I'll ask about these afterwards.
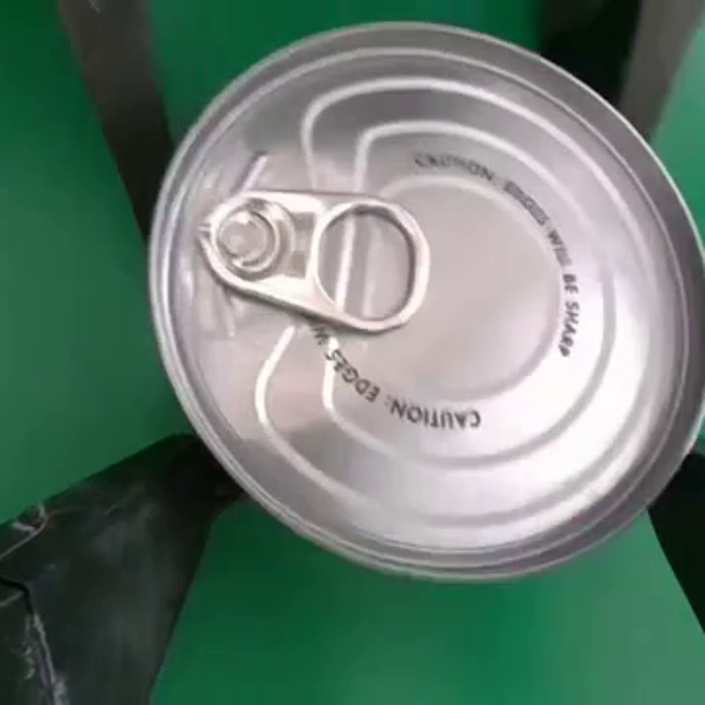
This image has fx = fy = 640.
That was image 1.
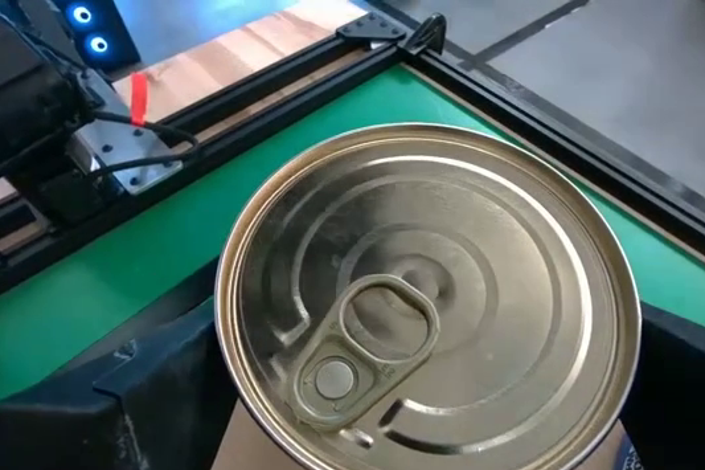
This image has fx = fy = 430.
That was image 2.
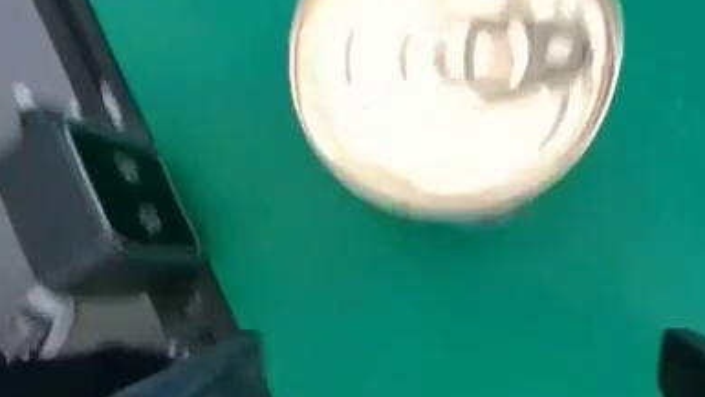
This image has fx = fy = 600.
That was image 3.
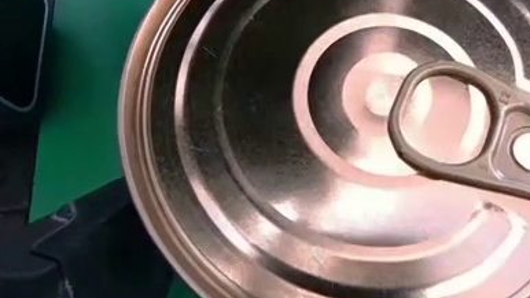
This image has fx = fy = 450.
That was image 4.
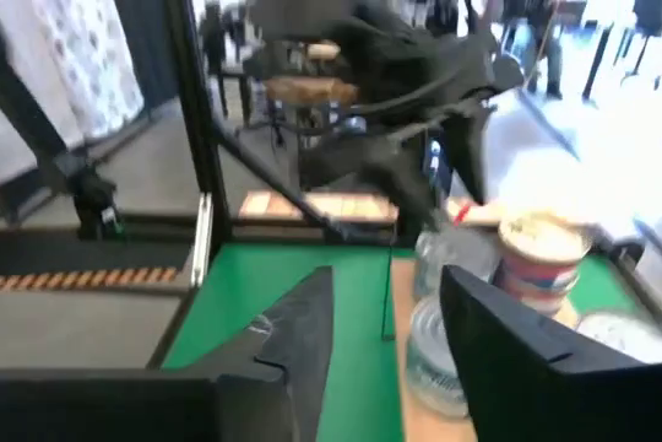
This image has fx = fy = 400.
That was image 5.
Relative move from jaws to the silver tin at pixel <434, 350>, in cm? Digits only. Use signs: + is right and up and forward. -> 4.8, -14.9, 16.2
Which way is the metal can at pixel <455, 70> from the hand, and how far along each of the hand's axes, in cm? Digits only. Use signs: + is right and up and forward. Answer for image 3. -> -0.1, 4.8, 7.4
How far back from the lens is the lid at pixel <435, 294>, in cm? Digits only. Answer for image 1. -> 8.4
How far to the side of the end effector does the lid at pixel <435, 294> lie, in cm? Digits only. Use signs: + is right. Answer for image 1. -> -0.3
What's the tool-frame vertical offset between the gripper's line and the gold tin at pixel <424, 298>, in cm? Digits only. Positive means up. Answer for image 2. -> 1.4
